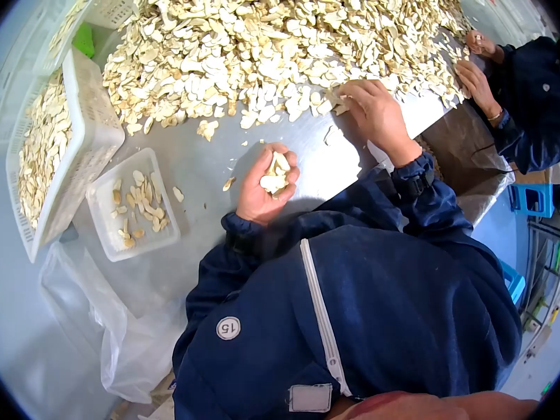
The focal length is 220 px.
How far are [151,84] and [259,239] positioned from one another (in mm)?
366

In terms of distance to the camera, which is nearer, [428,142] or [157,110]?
[157,110]

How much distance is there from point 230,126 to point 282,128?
0.097 metres

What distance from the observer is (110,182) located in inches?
15.35

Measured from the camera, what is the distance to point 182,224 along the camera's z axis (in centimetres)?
41.7

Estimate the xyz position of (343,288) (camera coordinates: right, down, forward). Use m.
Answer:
(0.062, 0.077, 0.197)

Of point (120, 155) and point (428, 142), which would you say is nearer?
point (120, 155)

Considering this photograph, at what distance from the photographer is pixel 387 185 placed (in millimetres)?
336

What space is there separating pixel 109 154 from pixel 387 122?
554 millimetres

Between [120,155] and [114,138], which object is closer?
[114,138]

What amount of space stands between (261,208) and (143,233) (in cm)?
28.5

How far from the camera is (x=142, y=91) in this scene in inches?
13.08

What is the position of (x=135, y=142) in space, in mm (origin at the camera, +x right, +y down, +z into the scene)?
(-320, -146, 381)

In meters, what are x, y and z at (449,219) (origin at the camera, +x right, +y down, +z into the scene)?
(0.273, 0.018, 0.269)

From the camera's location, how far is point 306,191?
0.399 metres

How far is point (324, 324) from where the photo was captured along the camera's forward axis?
17.8 centimetres

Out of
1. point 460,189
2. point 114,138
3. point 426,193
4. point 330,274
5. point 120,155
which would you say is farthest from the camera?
point 460,189

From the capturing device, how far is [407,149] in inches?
11.17

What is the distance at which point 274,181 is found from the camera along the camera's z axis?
338 mm

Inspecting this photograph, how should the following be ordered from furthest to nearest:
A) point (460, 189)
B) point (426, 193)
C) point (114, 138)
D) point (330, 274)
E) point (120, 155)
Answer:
point (460, 189)
point (120, 155)
point (114, 138)
point (426, 193)
point (330, 274)

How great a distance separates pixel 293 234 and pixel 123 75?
492mm

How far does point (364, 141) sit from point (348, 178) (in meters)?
0.080

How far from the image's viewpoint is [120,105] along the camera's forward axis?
0.347m
